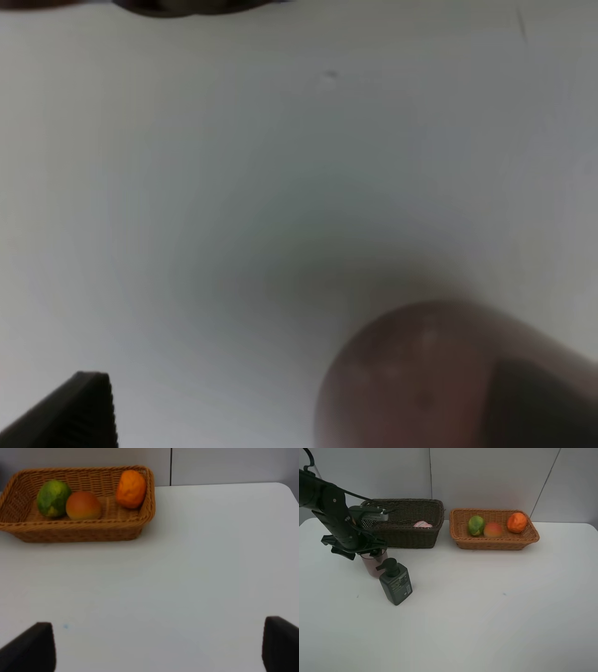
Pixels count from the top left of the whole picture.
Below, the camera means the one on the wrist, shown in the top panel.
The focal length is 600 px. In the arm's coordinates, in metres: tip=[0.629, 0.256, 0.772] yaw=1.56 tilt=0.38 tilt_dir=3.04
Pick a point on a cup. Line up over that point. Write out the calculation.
Cup: at (409, 396)
Spot straight below the gripper: (293, 351)
Error right in the picture ≈ 0.029 m
Error up in the picture ≈ -0.010 m
Picture right, in the arm's axes = (cos(yaw), sin(yaw)) = (cos(1.56), sin(1.56)) = (0.011, 1.000)
Picture up, in the arm's axes = (-sin(yaw), cos(yaw)) = (-1.000, 0.011)
Move = error right · picture right + error up · picture up = 0.029 · (0.011, 1.000) + (-0.010) · (-1.000, 0.011) = (0.010, 0.029) m
New position = tip + move = (0.629, 0.256) + (0.010, 0.029) = (0.639, 0.285) m
Distance to move = √(0.010² + 0.029²) = 0.031 m
Lined up to begin with (within 0.02 m)? 0.031 ≥ 0.02, so no
